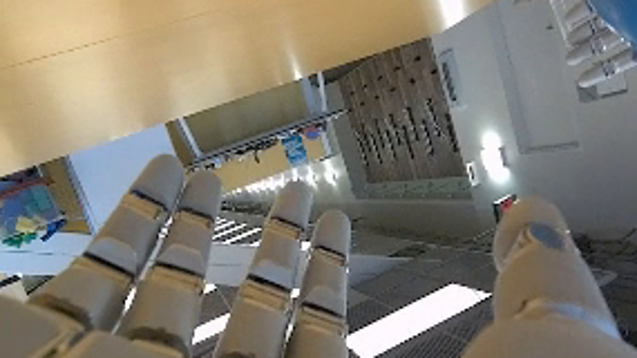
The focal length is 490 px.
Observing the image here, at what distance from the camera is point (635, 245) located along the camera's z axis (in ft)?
13.50

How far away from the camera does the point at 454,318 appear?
3.52 meters

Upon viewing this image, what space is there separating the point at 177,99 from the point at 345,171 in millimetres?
5514

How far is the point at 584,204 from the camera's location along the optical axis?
175.60 inches

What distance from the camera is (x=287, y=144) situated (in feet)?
13.80

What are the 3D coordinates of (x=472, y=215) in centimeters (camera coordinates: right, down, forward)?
(169.3, 40.1, 540.4)

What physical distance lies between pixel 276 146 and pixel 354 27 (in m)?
3.13

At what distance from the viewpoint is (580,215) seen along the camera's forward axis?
4.52 m

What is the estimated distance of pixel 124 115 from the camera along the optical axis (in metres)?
1.08

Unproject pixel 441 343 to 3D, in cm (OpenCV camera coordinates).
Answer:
(85.4, 106.4, 331.0)

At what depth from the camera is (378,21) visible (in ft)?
3.55

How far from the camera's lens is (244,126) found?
3.97m

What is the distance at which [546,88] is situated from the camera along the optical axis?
449.7 centimetres

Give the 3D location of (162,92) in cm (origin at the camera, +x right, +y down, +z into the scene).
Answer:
(-30.8, -14.9, 101.1)
